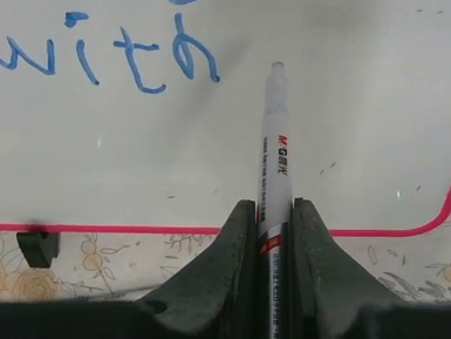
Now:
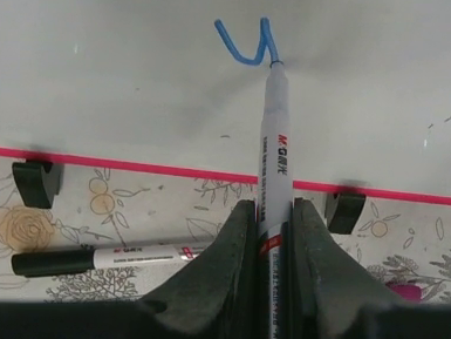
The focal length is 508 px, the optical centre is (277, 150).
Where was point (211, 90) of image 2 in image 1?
[150, 162]
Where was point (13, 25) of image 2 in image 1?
[6, 132]
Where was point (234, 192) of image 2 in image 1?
[197, 242]
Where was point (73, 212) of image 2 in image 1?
[70, 271]
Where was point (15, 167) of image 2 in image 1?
[18, 236]
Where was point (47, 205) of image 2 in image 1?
[46, 265]
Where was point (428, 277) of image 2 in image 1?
hidden
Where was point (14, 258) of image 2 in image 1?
hidden
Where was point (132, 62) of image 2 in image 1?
[91, 148]
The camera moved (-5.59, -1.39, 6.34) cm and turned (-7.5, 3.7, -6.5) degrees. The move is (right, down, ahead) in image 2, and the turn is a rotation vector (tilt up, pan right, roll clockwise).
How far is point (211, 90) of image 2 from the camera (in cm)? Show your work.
Match in image 1: (150, 162)
Lens distortion: small
Corrected for the turn = (150, 162) rotated by (7.5, -3.7, 6.5) degrees = (117, 78)
Shift in x = 117 - 211 = -94 px
Pixels from centre = 117 - 277 = -160 px
Depth = (focal length × move right - pixels from centre × move ahead) / shift = (508 × (-5.59) - (-160) × 6.34) / (-94) = (-2839.72 - (-1014.4)) / (-94) = -1825.32 / (-94) = 19.4 cm
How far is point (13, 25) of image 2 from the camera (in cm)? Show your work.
Match in image 1: (6, 132)
Lens distortion: small
Corrected for the turn = (6, 132) rotated by (7.5, -3.7, 6.5) degrees = (-35, 28)
Shift in x = -35 - 13 = -48 px
Pixels from centre = -35 - 277 = -312 px
Depth = (focal length × move right - pixels from centre × move ahead) / shift = (508 × (-5.59) - (-312) × 6.34) / (-48) = (-2839.72 - (-1978.08)) / (-48) = -861.64 / (-48) = 18.0 cm
